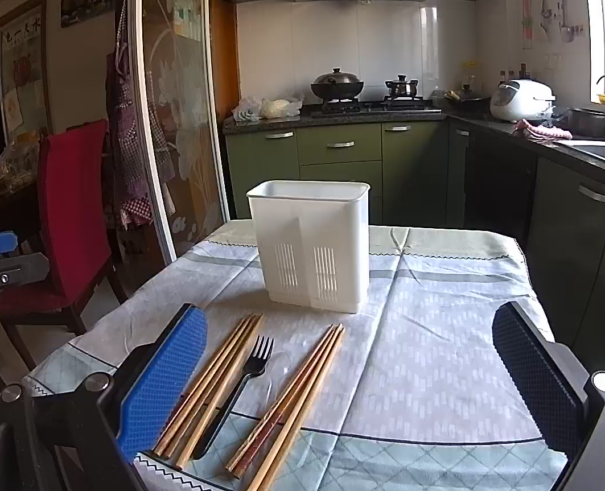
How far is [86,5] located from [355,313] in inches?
120.60

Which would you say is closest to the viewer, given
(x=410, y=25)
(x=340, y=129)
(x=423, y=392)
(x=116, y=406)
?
(x=116, y=406)

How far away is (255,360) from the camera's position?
38.7 centimetres

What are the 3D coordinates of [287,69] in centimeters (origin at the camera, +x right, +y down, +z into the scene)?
(-12.5, -119.0, 218.4)

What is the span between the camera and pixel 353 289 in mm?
431

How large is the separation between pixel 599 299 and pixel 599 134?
0.828 metres

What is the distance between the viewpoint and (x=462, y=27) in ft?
6.468

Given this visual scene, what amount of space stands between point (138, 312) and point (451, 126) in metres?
1.810

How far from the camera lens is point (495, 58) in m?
1.815

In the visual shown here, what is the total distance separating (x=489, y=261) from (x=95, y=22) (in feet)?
10.013

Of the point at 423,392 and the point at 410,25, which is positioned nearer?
the point at 423,392

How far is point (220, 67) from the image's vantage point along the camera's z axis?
1883 mm

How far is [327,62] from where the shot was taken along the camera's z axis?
215.1cm

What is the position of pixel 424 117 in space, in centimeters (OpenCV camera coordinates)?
(67.3, -70.9, 177.3)

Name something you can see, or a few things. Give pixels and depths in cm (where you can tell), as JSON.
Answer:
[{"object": "red chair", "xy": [69, 224], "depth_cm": 103.0}, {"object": "black plastic fork", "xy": [240, 389], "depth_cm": 34.9}, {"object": "white slotted utensil holder", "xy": [311, 244], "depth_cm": 42.0}, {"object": "clear plastic utensil", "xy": [274, 372]}, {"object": "glass sliding door", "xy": [177, 93]}]

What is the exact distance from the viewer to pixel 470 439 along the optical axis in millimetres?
254

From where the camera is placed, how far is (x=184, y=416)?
1.033 feet

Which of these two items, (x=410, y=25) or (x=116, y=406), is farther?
(x=410, y=25)
